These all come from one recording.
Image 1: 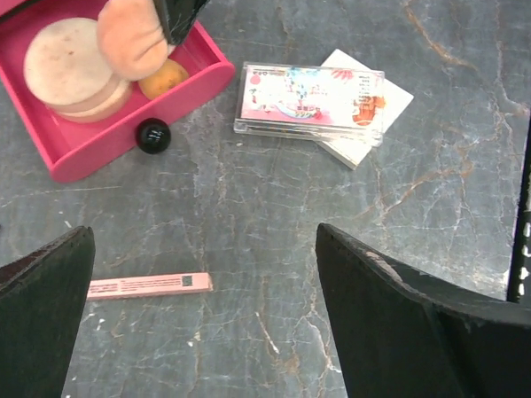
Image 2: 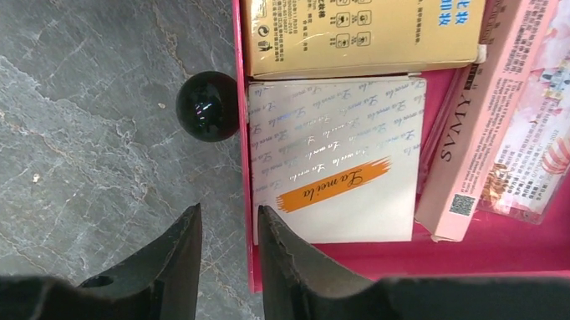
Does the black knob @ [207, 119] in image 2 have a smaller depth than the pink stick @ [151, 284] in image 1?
Yes
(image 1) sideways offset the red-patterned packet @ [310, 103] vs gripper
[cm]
Right by 8.5 cm
